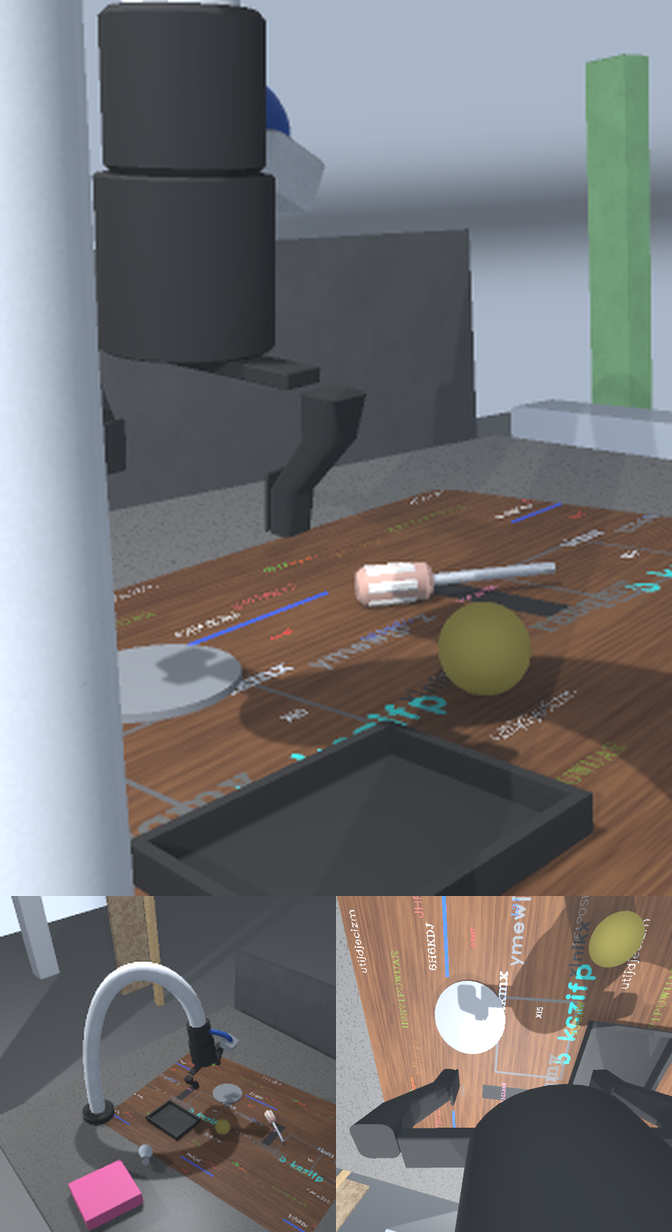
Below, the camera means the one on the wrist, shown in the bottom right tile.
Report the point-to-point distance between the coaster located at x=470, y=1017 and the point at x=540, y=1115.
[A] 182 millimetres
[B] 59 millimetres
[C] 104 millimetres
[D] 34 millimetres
[A] 182 millimetres
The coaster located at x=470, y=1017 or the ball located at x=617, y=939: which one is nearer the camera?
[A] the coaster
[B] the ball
[B] the ball
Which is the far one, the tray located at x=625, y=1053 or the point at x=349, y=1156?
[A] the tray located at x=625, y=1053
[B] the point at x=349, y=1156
[B] the point at x=349, y=1156
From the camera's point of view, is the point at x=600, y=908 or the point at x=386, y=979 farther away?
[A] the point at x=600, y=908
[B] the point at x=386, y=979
[B] the point at x=386, y=979
